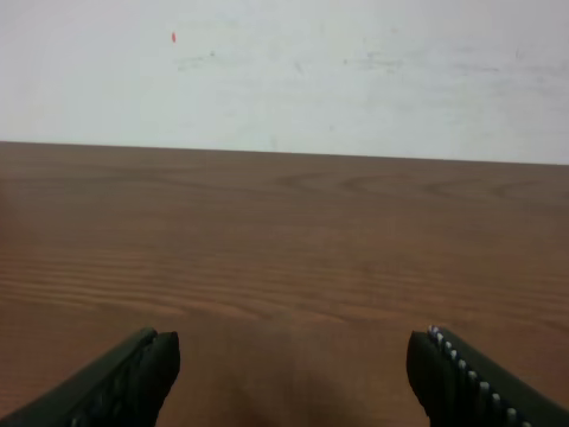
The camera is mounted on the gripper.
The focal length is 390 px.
Could you estimate how far the surface at <510, 104> is from the camera? (in inches) Leave out the unit.
Answer:
21.8
So how far away from us is the surface at <190, 32> in this picture? (in inches) Leave out the unit.
Answer:
21.1
Does the surface at <221, 209> lie beyond 9.4 inches of the camera?
Answer:
Yes.
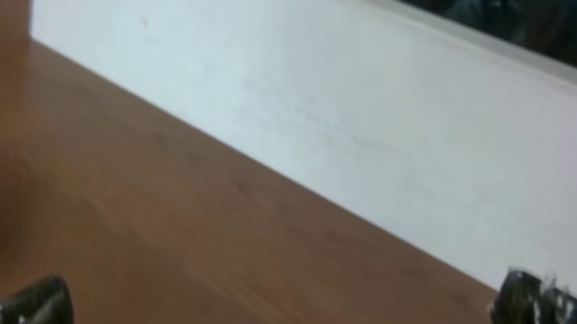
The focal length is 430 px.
Could you estimate how far the surface at <155, 108> is from the camera? (in inches) Leave out the unit.
Answer:
37.0
So how far away from us is the surface at <324, 156> in this picture? (in inches) Leave out the unit.
Answer:
32.1
Does the surface at <206, 304> lie beyond 8 inches of the camera?
Answer:
Yes.
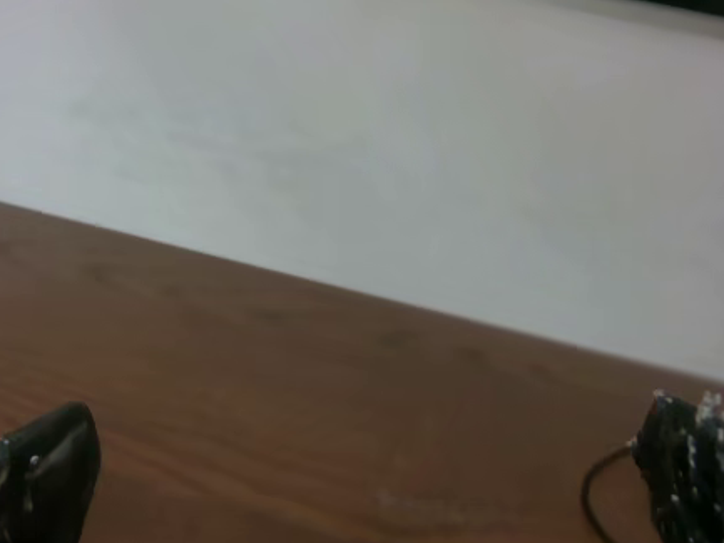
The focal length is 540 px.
Could you estimate how far the surface at <22, 440> is from the camera? (in inches) Leave out the unit.
Answer:
3.2
So how far away from us is the surface at <340, 386> in this picture? (in inches) Leave out the unit.
Answer:
19.7
Does the surface at <166, 142> lie beyond 40 inches of the camera?
Answer:
No.
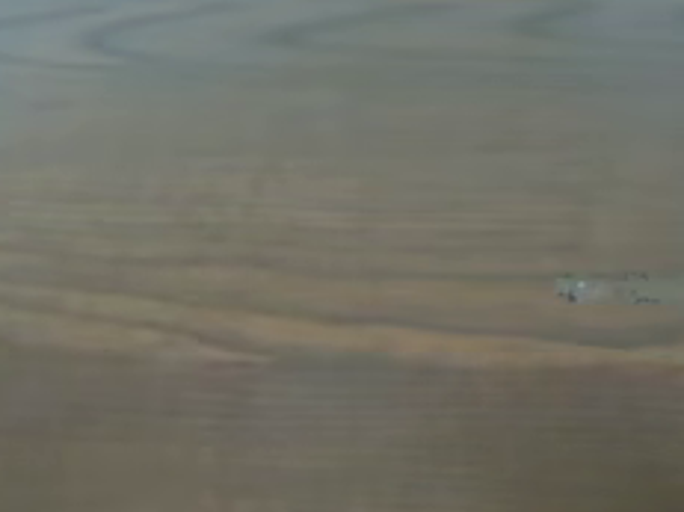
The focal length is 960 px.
Could you estimate how far the surface at <57, 418> is from the camera? (in inches) Leave out the unit.
Answer:
12.7
So how far away from us is the surface at <102, 81> in this picture? (in inches) Leave out the unit.
Answer:
19.8
Does the surface at <386, 489> lie beyond 8.9 inches of the camera?
Answer:
Yes.
